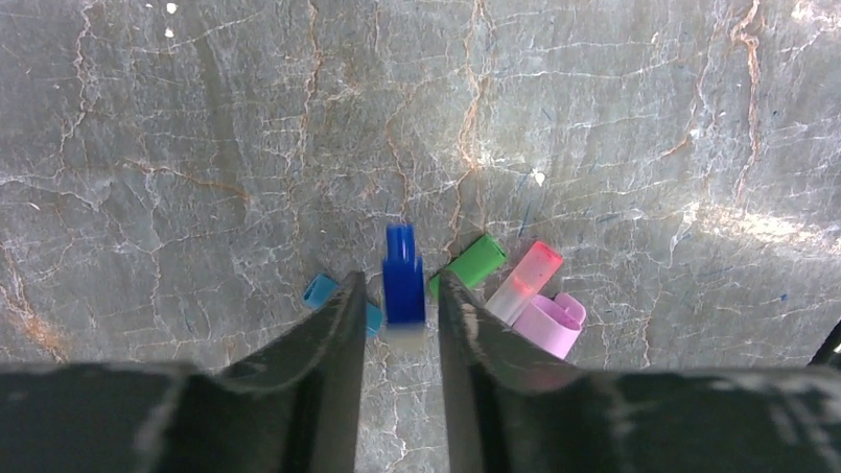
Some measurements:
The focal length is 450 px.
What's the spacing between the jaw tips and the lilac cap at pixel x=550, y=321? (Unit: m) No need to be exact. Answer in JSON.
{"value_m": 0.06}
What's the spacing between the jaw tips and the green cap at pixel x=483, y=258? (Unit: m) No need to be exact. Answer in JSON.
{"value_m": 0.04}
